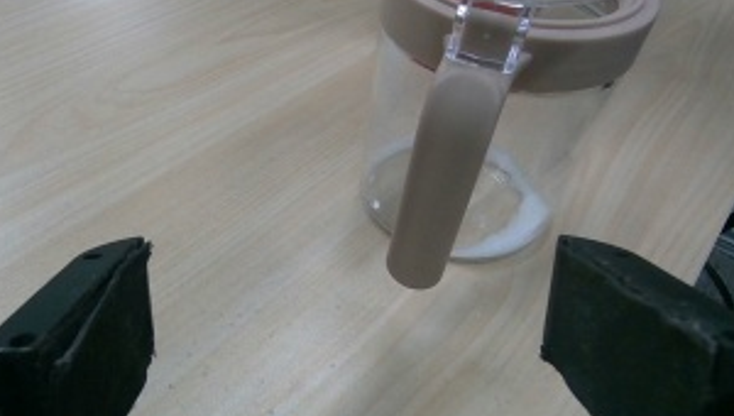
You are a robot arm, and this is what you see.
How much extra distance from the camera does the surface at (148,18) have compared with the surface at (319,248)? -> 11.3 cm.
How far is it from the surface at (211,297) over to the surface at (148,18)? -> 21.6 cm.
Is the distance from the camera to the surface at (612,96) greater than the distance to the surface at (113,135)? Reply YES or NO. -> YES.
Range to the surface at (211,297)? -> 18.2 cm.
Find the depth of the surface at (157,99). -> 26.0 cm.
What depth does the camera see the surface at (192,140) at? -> 24.0 cm.
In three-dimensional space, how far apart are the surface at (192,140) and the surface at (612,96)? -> 22.5 cm.
